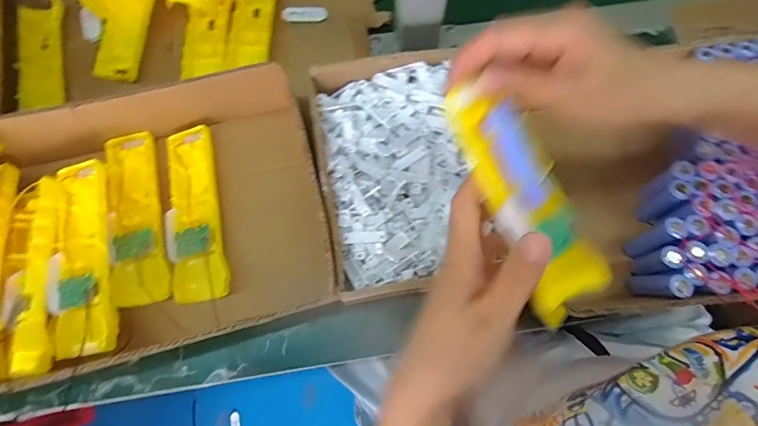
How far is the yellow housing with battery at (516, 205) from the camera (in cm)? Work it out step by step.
Endpoints: (459, 85), (566, 318)
Actual size ≈ 16.5 cm
Size in the image = √((566 - 459)² + (318 - 85)²) = 256 px
Focal length ≈ 420 px
Depth = focal length × actual size / size in the image = 420 × 16.5 / 256 = 27.1 cm
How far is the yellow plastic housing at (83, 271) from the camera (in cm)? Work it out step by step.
Endpoints: (69, 166), (87, 356)
Actual size ≈ 16.7 cm
Size in the image = √((87 - 69)² + (356 - 166)²) = 191 px
Depth = focal length × actual size / size in the image = 420 × 16.7 / 191 = 36.7 cm
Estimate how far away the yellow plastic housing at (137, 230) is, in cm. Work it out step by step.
Endpoints: (124, 136), (144, 305)
Actual size ≈ 15.9 cm
Size in the image = √((144 - 124)² + (305 - 136)²) = 170 px
Depth = focal length × actual size / size in the image = 420 × 15.9 / 170 = 39.3 cm
